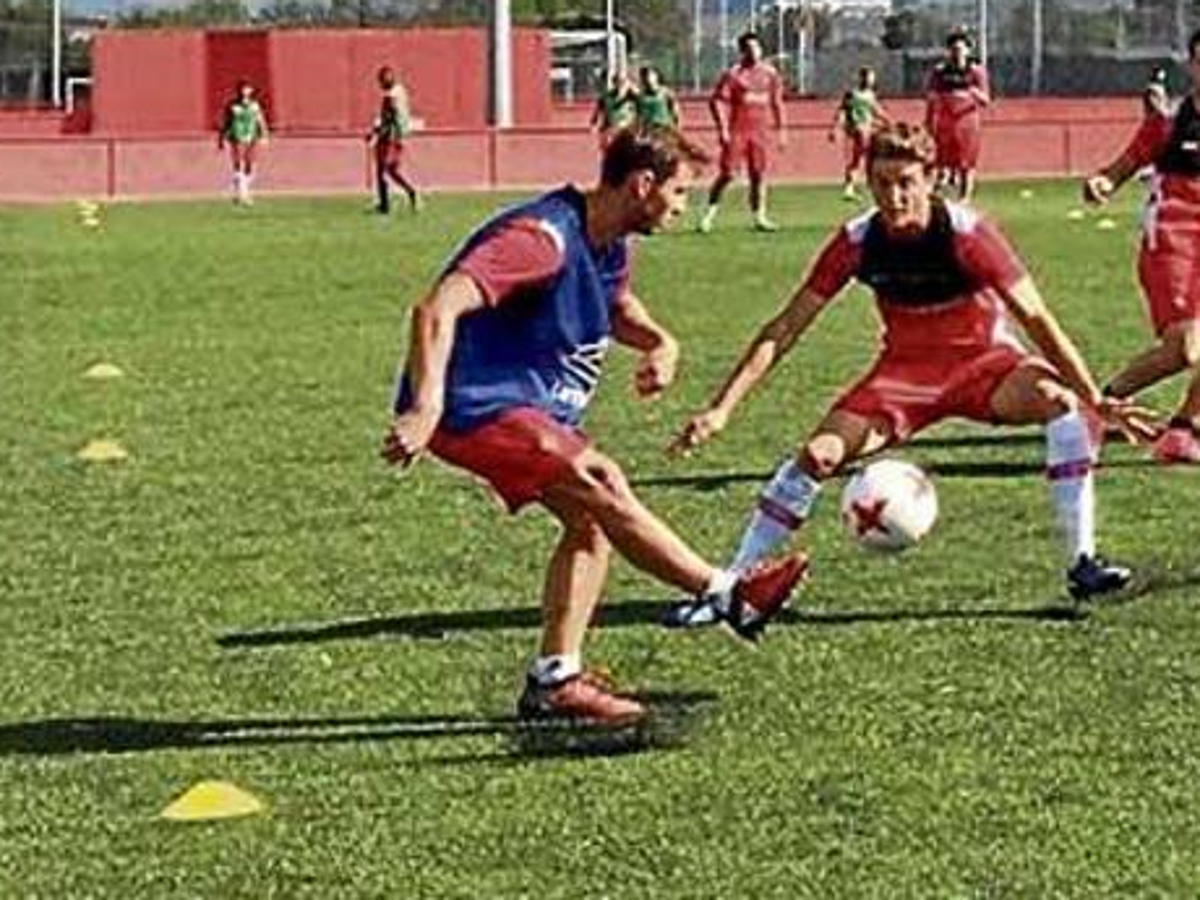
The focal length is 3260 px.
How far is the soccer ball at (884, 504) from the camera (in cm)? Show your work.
Opposite edges: (841, 504), (939, 504)
Real size ≈ 29.0 cm
Apparent size = 939 - 841 = 98 px
Distance from the camera = focal length · real size / apparent size = 3260 · 29.0 / 98 = 964.7 cm
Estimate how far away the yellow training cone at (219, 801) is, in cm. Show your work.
Opposite edges: (159, 813), (266, 805)
Real size ≈ 24.7 cm
Apparent size = √((266 - 159)² + (813 - 805)²) = 107 px
Distance from the camera = focal length · real size / apparent size = 3260 · 24.7 / 107 = 752.5 cm
